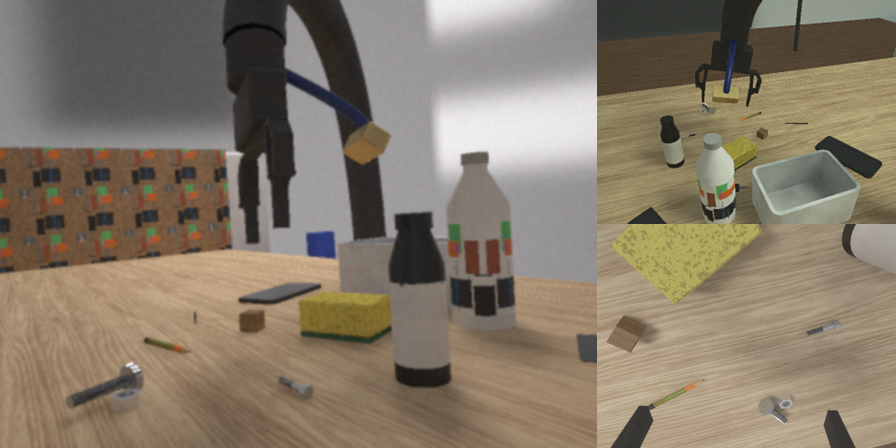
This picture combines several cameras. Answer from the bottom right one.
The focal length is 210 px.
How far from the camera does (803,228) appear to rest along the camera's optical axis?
0.183 meters

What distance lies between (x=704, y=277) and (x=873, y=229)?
0.430 feet

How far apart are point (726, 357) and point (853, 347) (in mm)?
168

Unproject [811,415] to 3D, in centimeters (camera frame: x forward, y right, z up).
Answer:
(34.3, 10.9, -13.3)

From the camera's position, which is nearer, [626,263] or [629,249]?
[629,249]

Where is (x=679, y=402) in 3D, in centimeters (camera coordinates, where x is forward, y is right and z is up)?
(28.5, -9.4, -9.2)

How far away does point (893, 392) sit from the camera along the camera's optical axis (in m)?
0.338

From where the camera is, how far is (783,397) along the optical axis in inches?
11.77

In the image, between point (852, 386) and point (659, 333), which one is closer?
point (659, 333)

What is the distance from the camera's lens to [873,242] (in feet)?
0.499

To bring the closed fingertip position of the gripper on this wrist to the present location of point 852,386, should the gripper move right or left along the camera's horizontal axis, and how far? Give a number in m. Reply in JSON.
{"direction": "right", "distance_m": 0.169}

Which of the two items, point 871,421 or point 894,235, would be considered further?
point 871,421

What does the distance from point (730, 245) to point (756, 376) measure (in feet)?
0.590

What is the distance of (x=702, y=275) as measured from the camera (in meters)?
0.154

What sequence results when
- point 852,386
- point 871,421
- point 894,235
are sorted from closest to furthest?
point 894,235, point 852,386, point 871,421

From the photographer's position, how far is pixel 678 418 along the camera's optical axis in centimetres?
30.3

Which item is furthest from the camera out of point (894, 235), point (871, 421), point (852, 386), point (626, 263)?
point (871, 421)

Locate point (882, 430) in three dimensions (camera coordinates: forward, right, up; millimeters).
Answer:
(404, 268, -186)

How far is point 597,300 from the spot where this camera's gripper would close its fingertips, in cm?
17.2

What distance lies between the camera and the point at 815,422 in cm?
35.8

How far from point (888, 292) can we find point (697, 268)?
0.696 ft

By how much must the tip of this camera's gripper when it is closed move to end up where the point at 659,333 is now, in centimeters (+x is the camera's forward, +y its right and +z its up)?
(9.3, -8.8, 5.3)

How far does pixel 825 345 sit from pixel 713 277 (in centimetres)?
16.3

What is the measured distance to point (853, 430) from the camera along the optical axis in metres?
0.389

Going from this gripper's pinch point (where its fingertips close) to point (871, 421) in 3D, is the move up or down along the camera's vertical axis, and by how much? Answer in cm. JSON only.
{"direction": "down", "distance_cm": 10.9}

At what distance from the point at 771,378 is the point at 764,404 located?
42mm

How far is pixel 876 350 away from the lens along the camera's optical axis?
0.917 ft
